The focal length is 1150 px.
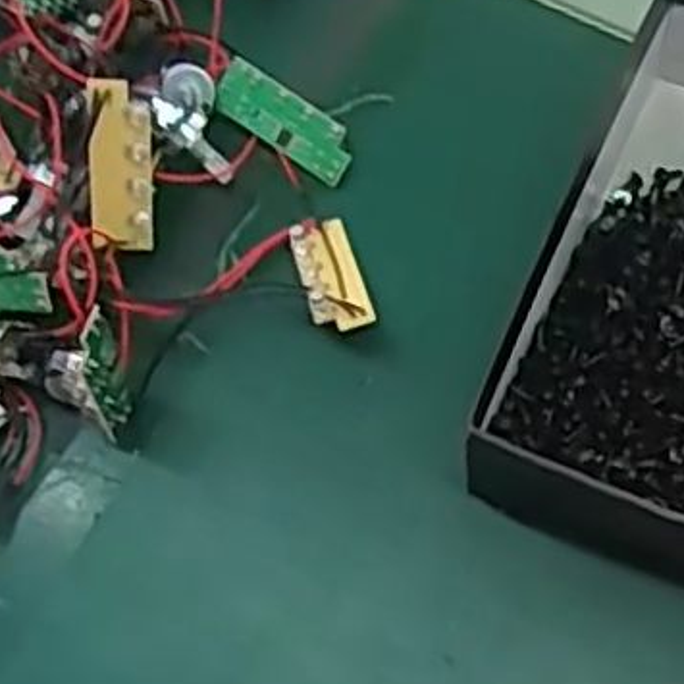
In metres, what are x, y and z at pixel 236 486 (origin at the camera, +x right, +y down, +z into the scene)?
(-0.031, 0.043, 0.343)

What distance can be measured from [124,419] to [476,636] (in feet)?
0.397

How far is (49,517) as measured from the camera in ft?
1.138

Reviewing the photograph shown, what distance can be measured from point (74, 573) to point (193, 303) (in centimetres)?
8.9

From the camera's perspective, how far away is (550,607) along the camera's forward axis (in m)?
0.317

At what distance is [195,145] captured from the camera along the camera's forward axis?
0.363 metres

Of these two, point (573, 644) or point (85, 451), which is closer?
point (573, 644)

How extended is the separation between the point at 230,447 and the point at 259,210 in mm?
78

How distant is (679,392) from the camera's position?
12.75 inches

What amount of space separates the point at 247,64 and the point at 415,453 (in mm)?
136

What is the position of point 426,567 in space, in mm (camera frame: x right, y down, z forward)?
(24, 65, 325)

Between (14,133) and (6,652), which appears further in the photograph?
(14,133)

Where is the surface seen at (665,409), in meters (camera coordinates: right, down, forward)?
(0.092, 0.019, 0.322)

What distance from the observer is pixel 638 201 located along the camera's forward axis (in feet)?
1.178

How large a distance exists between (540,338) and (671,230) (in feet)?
0.186

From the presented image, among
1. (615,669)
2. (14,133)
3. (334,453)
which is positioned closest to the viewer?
(615,669)

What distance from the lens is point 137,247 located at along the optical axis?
0.356m

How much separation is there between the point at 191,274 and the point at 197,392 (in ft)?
0.123

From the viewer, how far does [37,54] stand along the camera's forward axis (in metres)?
0.371

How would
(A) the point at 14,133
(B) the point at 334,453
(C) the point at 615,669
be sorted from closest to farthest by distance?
(C) the point at 615,669 < (B) the point at 334,453 < (A) the point at 14,133

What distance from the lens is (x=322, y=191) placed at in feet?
1.234

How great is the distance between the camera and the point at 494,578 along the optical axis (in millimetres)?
321
